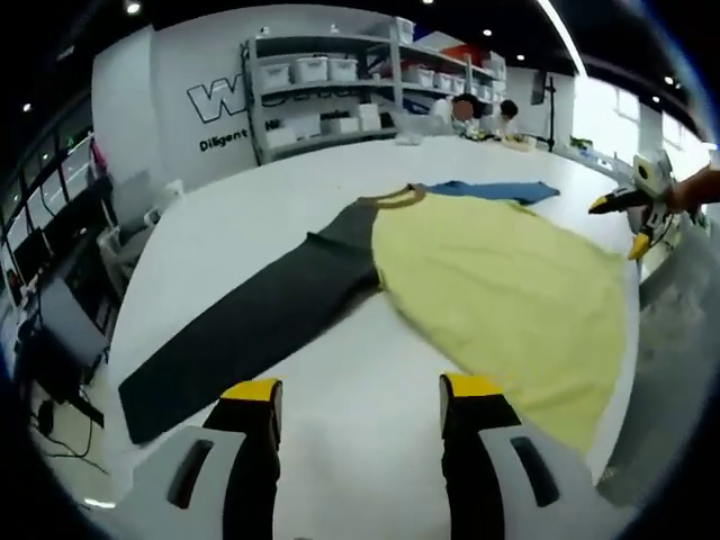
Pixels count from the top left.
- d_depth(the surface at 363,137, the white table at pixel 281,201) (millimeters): 2109
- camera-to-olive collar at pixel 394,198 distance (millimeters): 417
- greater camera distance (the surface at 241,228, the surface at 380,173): surface at 380,173
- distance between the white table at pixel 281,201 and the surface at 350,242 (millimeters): 256
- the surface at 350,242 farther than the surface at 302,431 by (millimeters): 166
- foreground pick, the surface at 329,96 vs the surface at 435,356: surface at 435,356
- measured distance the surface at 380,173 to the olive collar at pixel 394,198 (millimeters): 203
